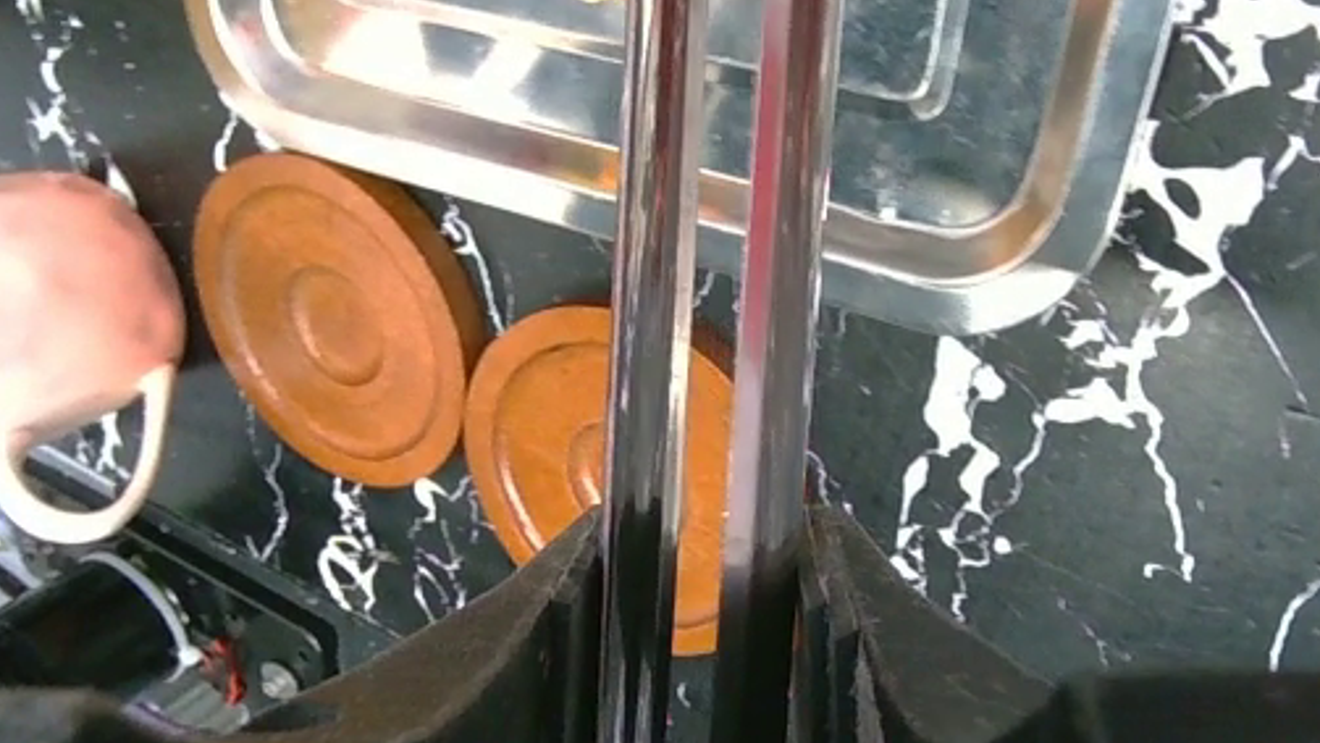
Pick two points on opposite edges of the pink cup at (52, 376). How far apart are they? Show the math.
Real span ≈ 12.1 cm
Opposite edges: (52, 174), (52, 539)
Span in the image = 539 - 174 = 365 px
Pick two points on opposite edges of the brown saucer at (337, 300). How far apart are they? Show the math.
Real span ≈ 10.5 cm
Opposite edges: (242, 163), (442, 463)
Span in the image = sqrt((442 - 242)^2 + (463 - 163)^2) = 361 px
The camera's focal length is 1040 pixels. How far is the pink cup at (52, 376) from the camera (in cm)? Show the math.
Depth = focal length * real span / span in the image = 1040 * 12.1 / 365 = 34.5 cm
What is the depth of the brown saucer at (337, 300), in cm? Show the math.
Depth = focal length * real span / span in the image = 1040 * 10.5 / 361 = 30.2 cm
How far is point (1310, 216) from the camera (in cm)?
19.6
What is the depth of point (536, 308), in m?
0.292
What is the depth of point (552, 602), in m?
0.101
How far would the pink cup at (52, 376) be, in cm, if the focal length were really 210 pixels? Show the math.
Depth = focal length * real span / span in the image = 210 * 12.1 / 365 = 7.0 cm
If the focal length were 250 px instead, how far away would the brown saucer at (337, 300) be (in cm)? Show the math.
Depth = focal length * real span / span in the image = 250 * 10.5 / 361 = 7.3 cm
